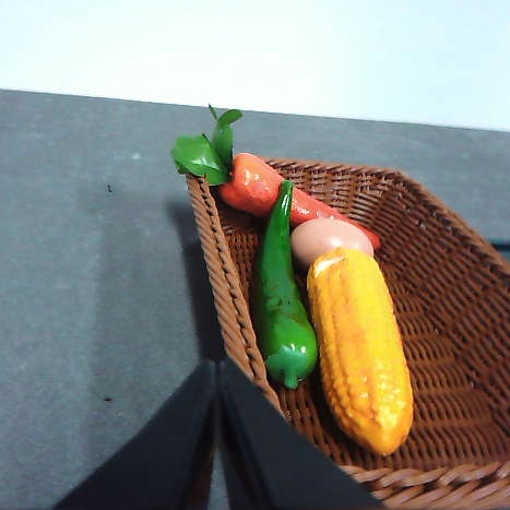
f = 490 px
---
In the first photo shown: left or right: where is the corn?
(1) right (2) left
1
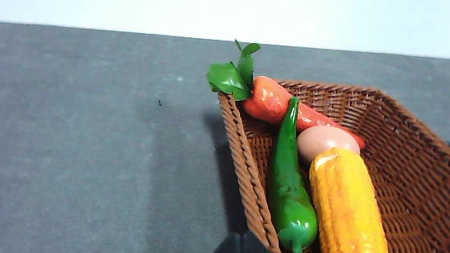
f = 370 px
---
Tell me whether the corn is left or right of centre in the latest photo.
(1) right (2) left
1
